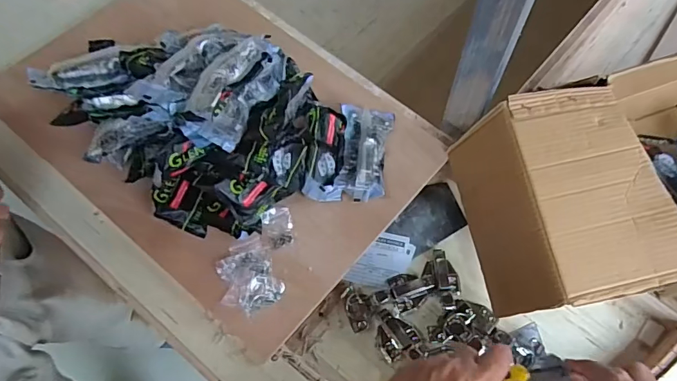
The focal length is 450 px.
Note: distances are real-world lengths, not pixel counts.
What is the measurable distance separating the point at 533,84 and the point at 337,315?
46.8 centimetres

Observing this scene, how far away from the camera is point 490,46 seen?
484mm

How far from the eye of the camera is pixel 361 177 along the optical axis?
1.928 feet

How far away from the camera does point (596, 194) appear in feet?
1.627

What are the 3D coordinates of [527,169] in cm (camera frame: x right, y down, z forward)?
(21.8, -2.3, 50.4)

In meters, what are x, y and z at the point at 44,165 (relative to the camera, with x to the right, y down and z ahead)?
(-0.394, -0.031, 0.658)

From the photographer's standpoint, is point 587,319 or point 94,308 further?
point 94,308

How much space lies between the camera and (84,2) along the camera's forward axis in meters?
0.879

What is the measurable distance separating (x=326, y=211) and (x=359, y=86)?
0.705ft

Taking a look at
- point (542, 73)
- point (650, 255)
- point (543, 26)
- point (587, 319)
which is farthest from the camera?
point (543, 26)

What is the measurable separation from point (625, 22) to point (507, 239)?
570 mm

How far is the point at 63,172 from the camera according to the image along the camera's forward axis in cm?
65.4

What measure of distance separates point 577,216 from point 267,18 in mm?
554

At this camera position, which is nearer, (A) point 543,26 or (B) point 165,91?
(B) point 165,91

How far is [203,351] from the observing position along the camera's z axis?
21.31 inches

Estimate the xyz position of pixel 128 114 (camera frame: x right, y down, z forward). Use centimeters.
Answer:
(-24.7, -8.9, 57.7)

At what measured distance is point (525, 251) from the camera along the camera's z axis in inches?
19.92

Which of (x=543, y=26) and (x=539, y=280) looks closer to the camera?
(x=539, y=280)

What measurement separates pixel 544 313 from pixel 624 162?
0.729 ft

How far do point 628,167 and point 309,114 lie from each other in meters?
0.400

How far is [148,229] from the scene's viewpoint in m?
0.612

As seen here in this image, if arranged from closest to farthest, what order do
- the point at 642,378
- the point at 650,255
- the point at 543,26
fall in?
1. the point at 642,378
2. the point at 650,255
3. the point at 543,26

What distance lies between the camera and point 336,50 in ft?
5.688
